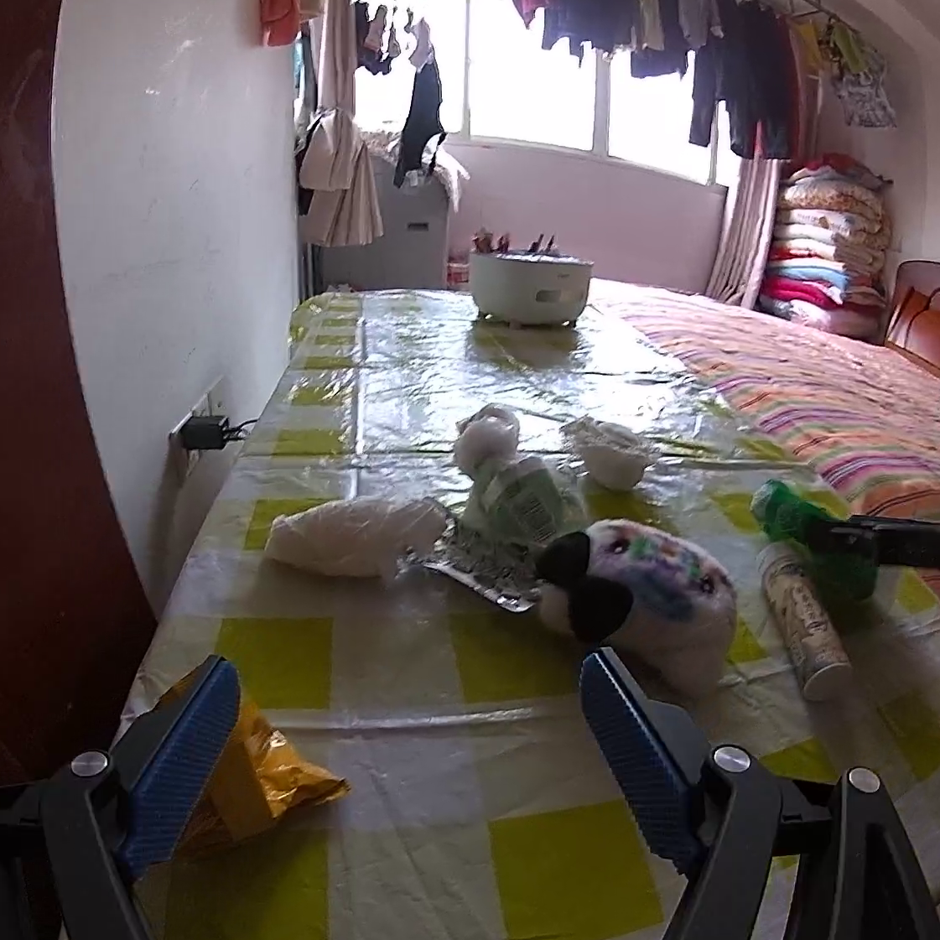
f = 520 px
Input: In the camera image, which way should you not move to go from the foil blister pack toward the white tube, left or right?
Output: left
Input: Counting the white tube and the foil blister pack, how many lie further right in the image than the foil blister pack: none or one?
Output: one
Input: To put the plush toy at the image centre by sliding the object itself, should it move left or right?
Output: left
